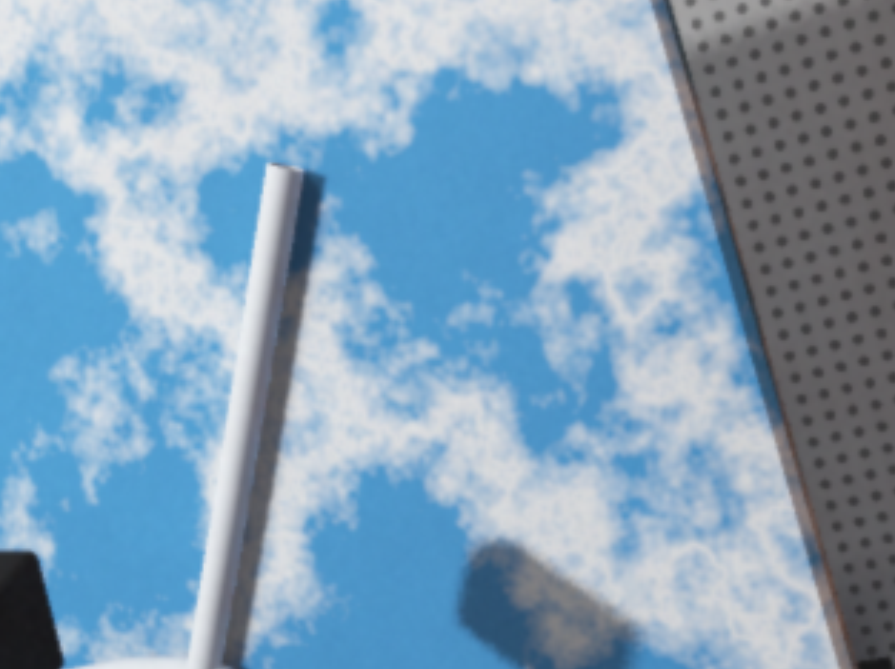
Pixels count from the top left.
**How far does the hand need to go straight ahead to be even with the spot at (410, 187)?**
59 millimetres

**Seen from my wrist camera, is the spot at (410, 187) above or below my line, and how far?**
38 millimetres up

**Would the gripper have to move left or right to meet the spot at (410, 187)?**
Left

